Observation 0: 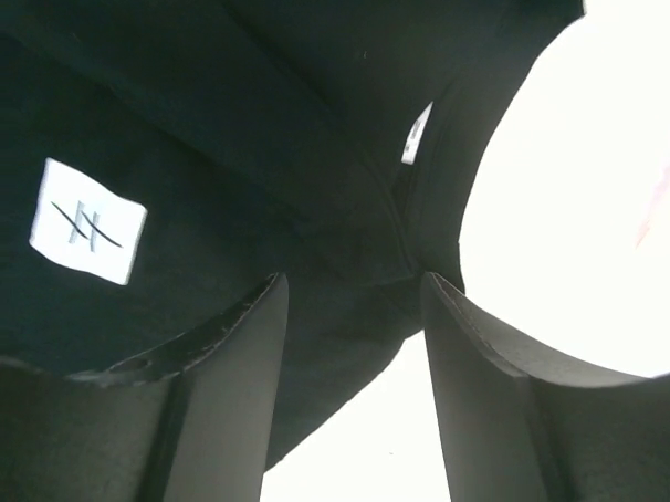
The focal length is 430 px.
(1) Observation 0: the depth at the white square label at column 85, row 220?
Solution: 206 mm
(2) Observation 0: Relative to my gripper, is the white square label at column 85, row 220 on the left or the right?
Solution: left
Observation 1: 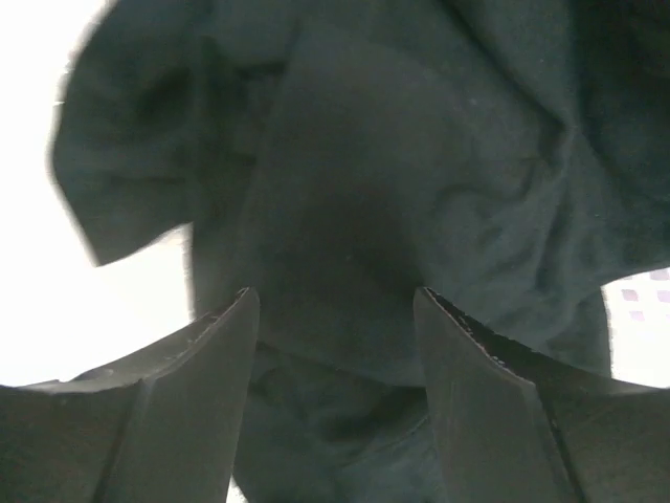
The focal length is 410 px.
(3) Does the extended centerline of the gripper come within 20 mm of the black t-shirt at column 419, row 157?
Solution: no
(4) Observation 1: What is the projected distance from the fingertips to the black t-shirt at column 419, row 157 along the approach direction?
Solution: 24 mm
